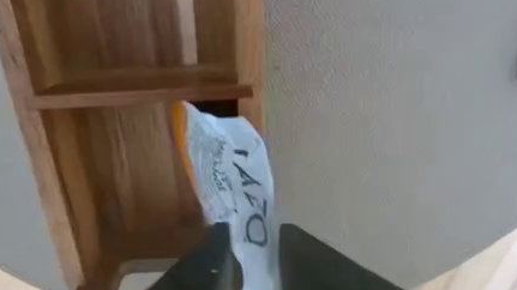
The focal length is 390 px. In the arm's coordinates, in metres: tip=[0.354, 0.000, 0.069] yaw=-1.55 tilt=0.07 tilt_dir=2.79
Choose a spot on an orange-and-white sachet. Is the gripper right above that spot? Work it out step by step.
Orange-and-white sachet: at (230, 177)
Where the gripper would land: (259, 239)
Error right in the image ≈ -0.009 m
Error up in the image ≈ 0.016 m
Image right, in the arm's axes = (cos(yaw), sin(yaw)) = (cos(-1.55), sin(-1.55)) = (0.021, -1.000)
Image up, in the arm's axes = (-sin(yaw), cos(yaw)) = (1.000, 0.021)
Move = error right * image right + error up * image up = -0.009 * (0.021, -1.000) + 0.016 * (1.000, 0.021) = (0.016, 0.009) m
Goal = tip + move = (0.354, 0.000) + (0.016, 0.009) = (0.370, 0.009) m
Distance to move = sqrt(0.016^2 + 0.009^2) = 0.018 m
Lined up (within 0.02 m)? 0.018 < 0.02, so yes
